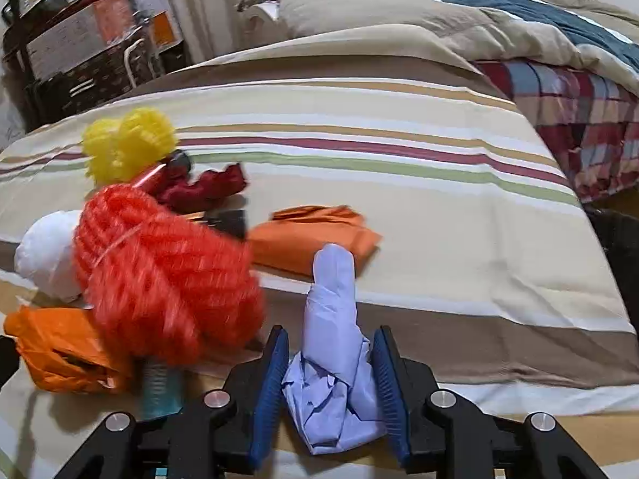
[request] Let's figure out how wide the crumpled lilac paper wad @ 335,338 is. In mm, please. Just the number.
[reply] 26
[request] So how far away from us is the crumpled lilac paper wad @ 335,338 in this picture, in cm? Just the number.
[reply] 10.6
